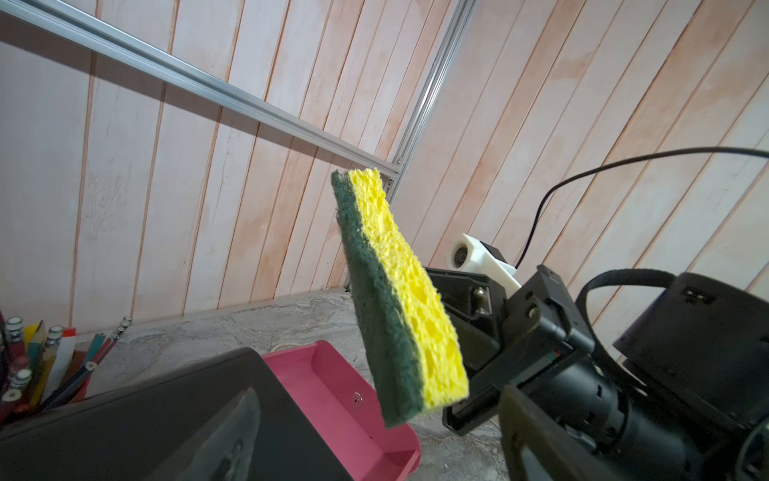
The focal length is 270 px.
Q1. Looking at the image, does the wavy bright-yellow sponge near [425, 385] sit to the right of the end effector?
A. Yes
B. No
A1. A

